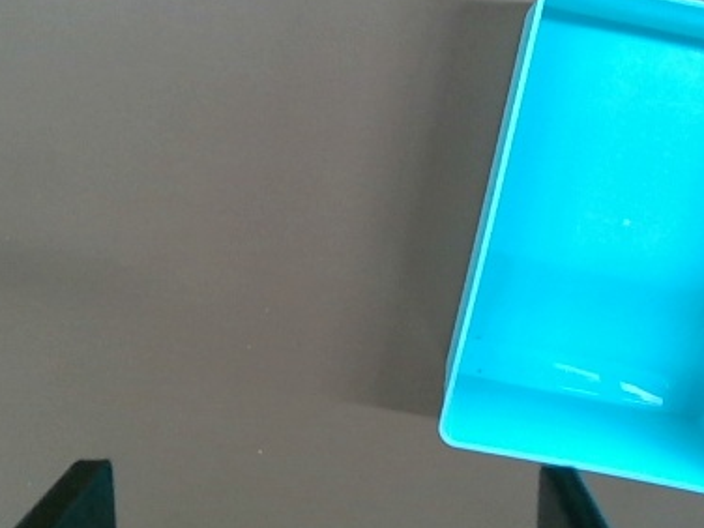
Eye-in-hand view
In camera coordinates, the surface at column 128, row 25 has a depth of 54.6 cm.
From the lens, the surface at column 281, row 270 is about 59.3 cm away.
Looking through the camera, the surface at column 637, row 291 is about 57.2 cm away.
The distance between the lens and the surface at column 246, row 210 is 58.1 cm.
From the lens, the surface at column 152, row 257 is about 59.8 cm away.
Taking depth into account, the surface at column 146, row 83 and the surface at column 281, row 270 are 18.0 cm apart.
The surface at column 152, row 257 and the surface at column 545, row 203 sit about 31.9 cm from each other.
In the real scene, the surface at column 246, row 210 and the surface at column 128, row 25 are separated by 16.7 cm, point to point.
